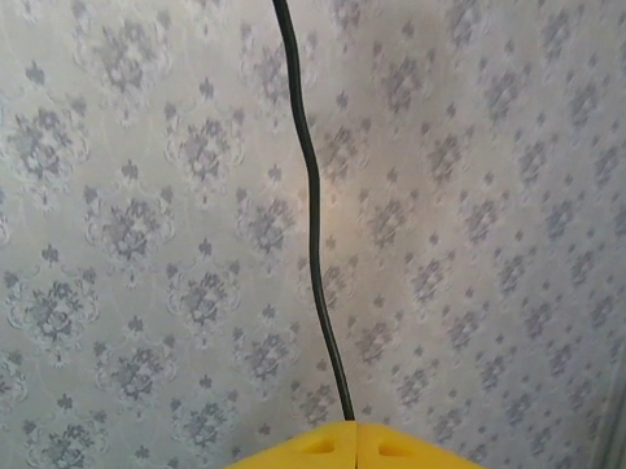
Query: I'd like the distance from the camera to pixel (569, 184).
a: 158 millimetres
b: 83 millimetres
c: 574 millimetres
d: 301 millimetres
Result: c
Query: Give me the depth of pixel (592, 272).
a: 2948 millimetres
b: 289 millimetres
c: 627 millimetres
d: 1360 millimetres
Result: c
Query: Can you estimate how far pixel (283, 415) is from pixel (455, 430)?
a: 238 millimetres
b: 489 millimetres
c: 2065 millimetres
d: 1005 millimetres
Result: a
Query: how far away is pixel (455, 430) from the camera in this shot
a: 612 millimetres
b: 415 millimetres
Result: a
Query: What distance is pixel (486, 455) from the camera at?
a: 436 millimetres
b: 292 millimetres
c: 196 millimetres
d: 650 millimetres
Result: d
